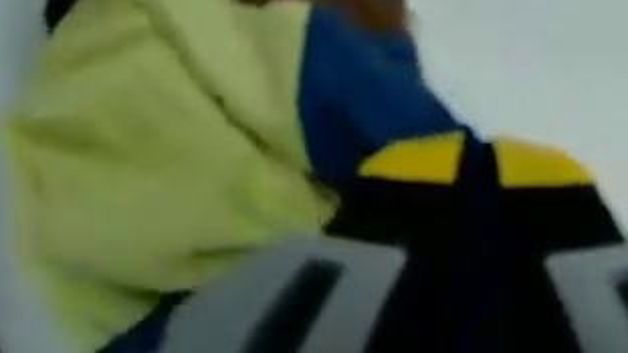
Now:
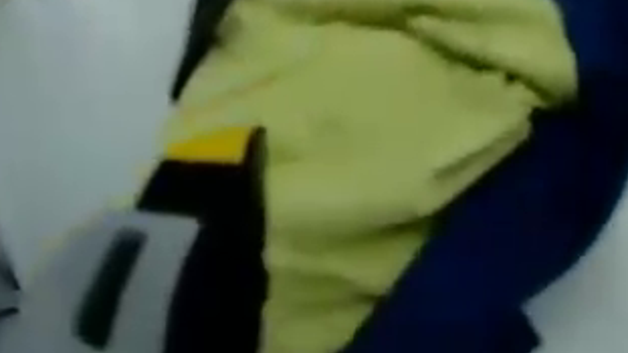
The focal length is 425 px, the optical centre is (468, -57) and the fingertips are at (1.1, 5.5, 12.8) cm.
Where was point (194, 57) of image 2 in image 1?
out of view
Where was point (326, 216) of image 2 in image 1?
[85, 248]
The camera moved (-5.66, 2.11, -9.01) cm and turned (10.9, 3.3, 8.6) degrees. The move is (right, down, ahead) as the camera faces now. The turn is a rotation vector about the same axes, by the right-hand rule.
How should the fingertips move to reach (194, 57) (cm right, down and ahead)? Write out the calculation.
Match in image 1: out of view, so can't triangulate
Estimated depth ~ 26.2 cm
Right of the camera ~ -20.5 cm
Down from the camera ~ 8.6 cm
From the fingertips = (right, down, depth) - fingertips = (-20.5, 8.6, 26.2) - (1.1, 5.5, 12.8) = (-21.6, 3.1, 13.4) cm
Would the fingertips close on that exact spot? no
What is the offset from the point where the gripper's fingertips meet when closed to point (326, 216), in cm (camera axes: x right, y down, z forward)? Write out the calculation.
Match in image 1: (85, 248)
Lens distortion: too large to triangulate
Estimated depth ~ 14.2 cm
Right of the camera ~ -5.9 cm
Down from the camera ~ 11.3 cm
From the fingertips = (right, down, depth) - fingertips = (-5.9, 11.3, 14.2) - (1.1, 5.5, 12.8) = (-7.0, 5.8, 1.4) cm
Would the fingertips close on that exact spot? no
